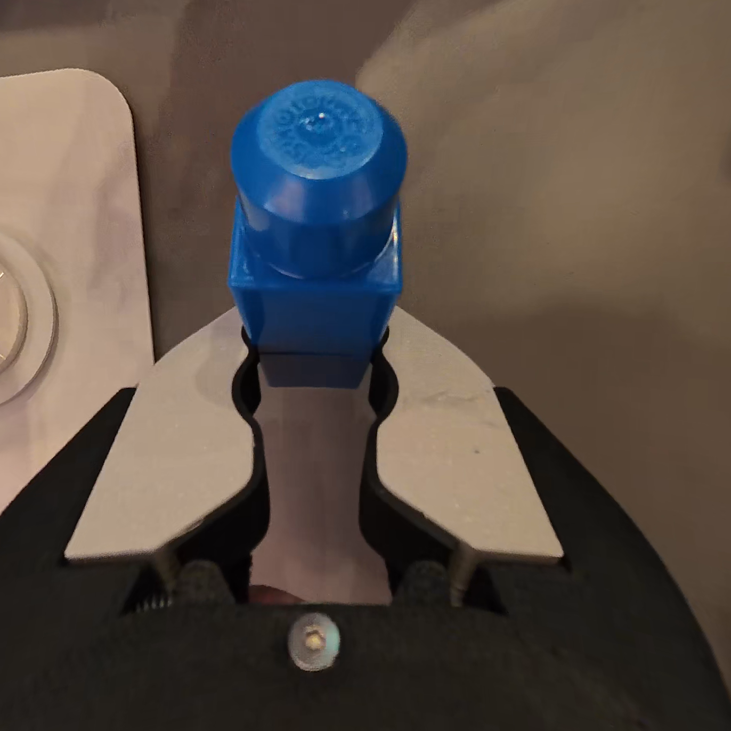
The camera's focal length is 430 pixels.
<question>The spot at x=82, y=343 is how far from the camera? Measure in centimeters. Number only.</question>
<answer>18.3</answer>
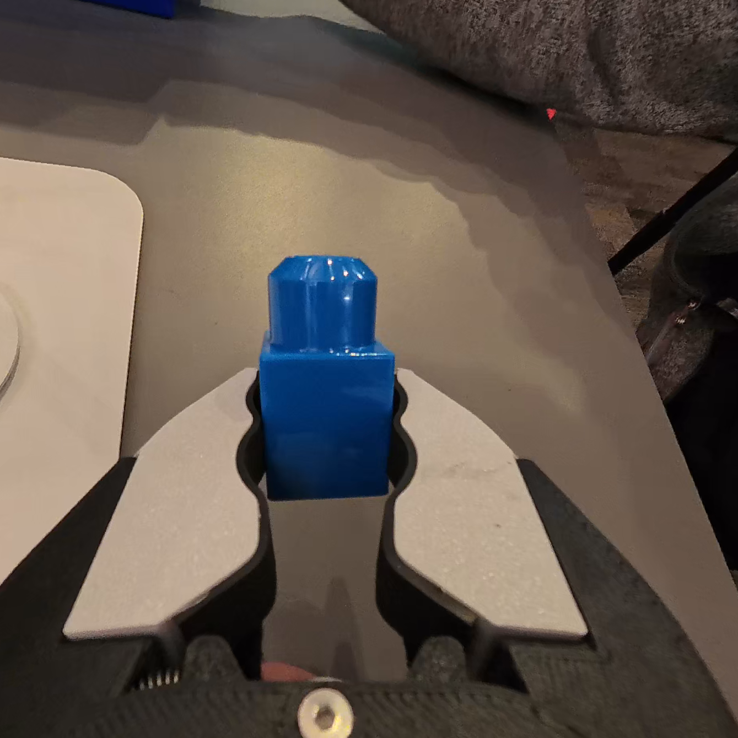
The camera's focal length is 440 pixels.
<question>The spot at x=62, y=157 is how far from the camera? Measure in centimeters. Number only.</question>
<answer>23.3</answer>
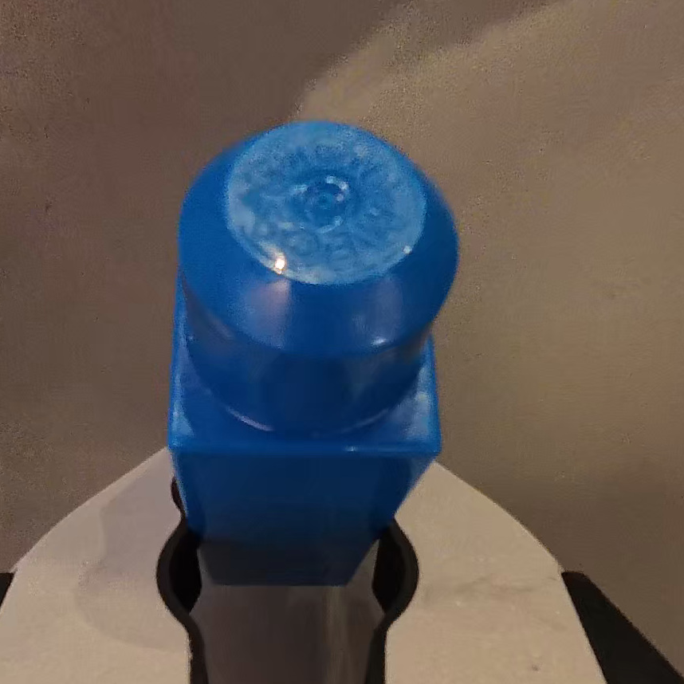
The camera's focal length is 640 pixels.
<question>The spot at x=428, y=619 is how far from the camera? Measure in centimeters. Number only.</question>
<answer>7.8</answer>
